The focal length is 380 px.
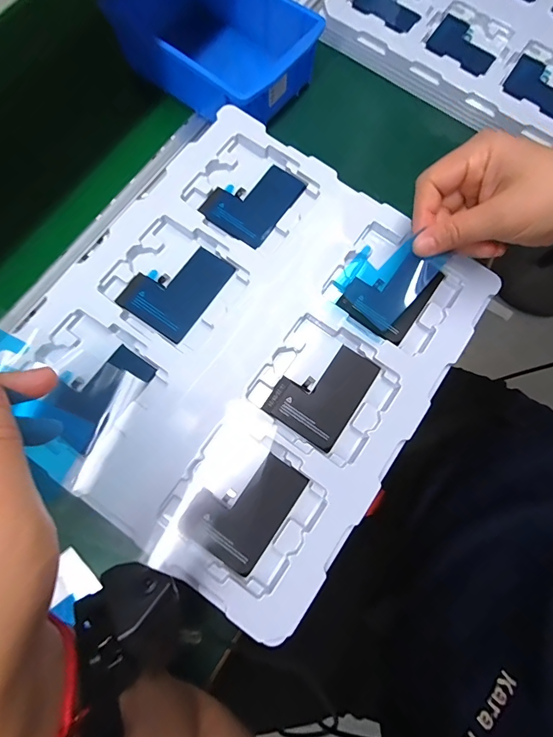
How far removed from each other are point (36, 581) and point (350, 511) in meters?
0.192

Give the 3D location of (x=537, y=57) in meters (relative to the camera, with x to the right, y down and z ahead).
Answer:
(0.302, -0.361, 0.422)

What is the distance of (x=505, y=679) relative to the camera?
0.635 ft

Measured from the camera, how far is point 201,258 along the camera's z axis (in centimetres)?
30.1

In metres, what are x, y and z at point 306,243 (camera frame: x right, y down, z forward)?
(0.024, -0.102, 0.302)

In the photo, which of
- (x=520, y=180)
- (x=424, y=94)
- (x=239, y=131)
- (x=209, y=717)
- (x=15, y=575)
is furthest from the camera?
(x=424, y=94)

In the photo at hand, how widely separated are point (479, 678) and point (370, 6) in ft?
2.050

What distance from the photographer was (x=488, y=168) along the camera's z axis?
0.776ft

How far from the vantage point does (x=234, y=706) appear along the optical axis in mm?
415

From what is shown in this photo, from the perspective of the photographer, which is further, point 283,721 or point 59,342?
point 283,721

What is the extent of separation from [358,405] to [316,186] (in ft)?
0.607

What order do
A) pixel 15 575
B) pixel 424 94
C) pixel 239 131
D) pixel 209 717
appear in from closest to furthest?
pixel 15 575 < pixel 209 717 < pixel 239 131 < pixel 424 94

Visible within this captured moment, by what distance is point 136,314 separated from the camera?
0.285 metres

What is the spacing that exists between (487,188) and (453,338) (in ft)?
0.349

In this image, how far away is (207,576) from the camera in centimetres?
25.0

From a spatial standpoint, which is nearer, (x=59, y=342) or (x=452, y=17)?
(x=59, y=342)

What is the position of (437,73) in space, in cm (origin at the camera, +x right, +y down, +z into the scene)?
(17.7, -32.5, 40.1)

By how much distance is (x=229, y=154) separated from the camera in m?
0.316

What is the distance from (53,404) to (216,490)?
0.431ft

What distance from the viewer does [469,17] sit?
42.6 centimetres

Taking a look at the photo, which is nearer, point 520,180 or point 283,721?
point 520,180

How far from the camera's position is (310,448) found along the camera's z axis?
27.1cm

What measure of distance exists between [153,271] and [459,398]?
0.388 m
